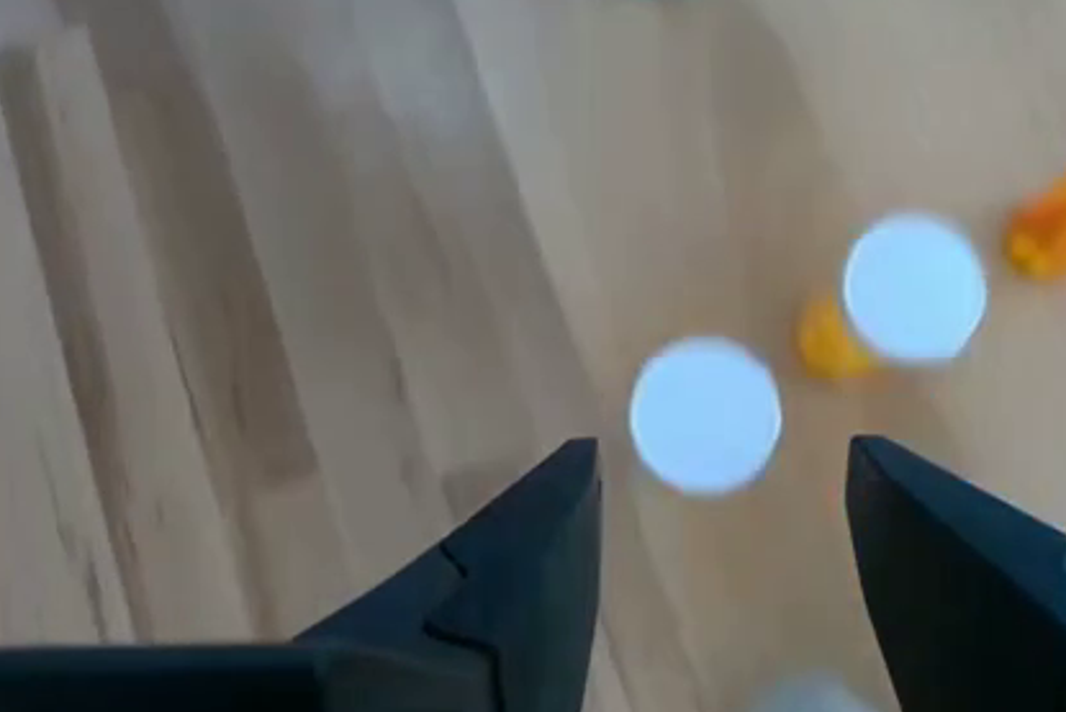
**Question:** Depth estimate for the white cap at pixel (707, 391), please.
a) 7 cm
b) 10 cm
c) 14 cm
d) 5 cm
**Answer:** c

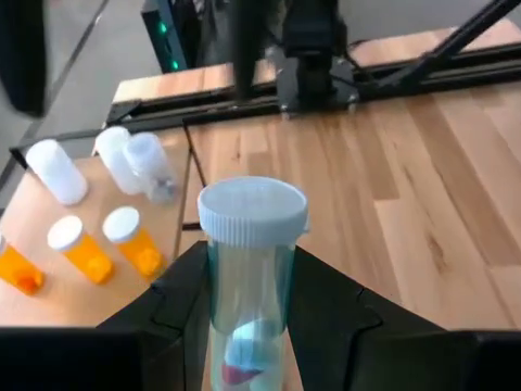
**Question:** Depth estimate for the white cap at pixel (252, 206), please.
a) 9 cm
b) 19 cm
**Answer:** a

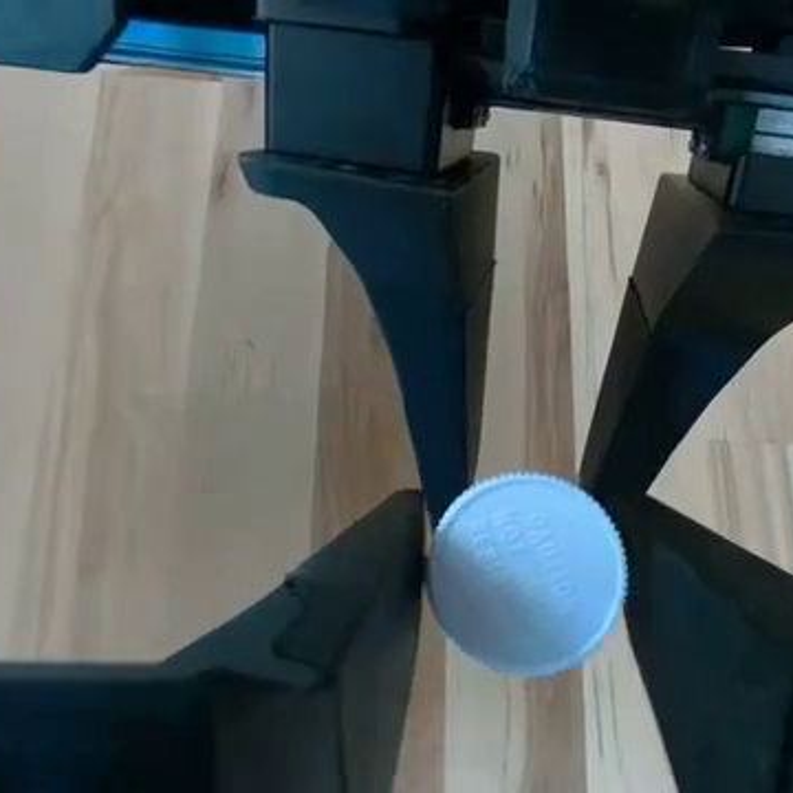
**Question:** Depth estimate for the white ribbed cap, please.
a) 9 cm
b) 33 cm
c) 5 cm
d) 17 cm
**Answer:** a

